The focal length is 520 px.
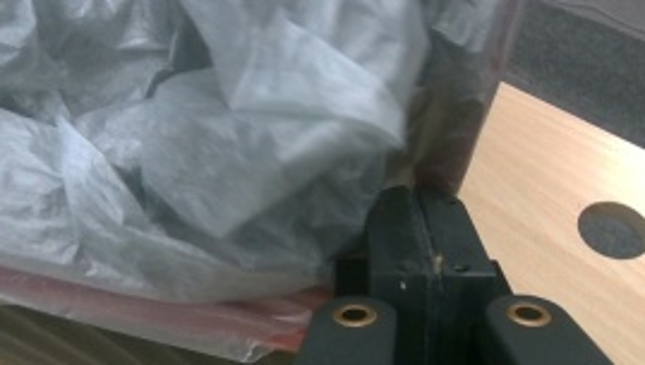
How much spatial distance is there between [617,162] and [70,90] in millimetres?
387

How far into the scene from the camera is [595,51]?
4.652 ft

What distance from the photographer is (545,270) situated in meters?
0.341

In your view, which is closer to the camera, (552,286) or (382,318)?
(382,318)

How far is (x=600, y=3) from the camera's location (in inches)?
61.37

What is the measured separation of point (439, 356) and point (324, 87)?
0.154 feet

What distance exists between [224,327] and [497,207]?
1.043 ft

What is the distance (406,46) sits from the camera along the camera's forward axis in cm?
8.8

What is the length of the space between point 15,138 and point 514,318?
0.386ft

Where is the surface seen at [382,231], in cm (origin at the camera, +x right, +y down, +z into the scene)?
(1.1, 0.9, 9.2)

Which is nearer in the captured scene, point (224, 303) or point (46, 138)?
point (224, 303)

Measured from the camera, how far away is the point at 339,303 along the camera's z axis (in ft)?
0.240

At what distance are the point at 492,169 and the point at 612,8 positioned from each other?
1454mm

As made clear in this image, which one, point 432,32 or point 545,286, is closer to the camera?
point 432,32

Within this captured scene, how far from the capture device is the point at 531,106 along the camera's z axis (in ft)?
1.448

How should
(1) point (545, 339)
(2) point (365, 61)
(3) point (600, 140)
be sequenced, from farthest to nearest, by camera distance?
(3) point (600, 140), (2) point (365, 61), (1) point (545, 339)

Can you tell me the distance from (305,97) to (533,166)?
0.354 m

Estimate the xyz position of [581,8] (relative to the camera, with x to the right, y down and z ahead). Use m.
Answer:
(0.797, -0.535, 1.553)

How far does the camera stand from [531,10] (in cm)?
157.9

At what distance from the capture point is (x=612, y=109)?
1.274 meters

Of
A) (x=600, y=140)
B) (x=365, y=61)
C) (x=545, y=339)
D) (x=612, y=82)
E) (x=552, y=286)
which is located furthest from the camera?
(x=612, y=82)

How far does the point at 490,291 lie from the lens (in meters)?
0.079

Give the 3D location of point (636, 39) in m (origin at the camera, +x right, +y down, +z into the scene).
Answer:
(0.899, -0.409, 1.430)
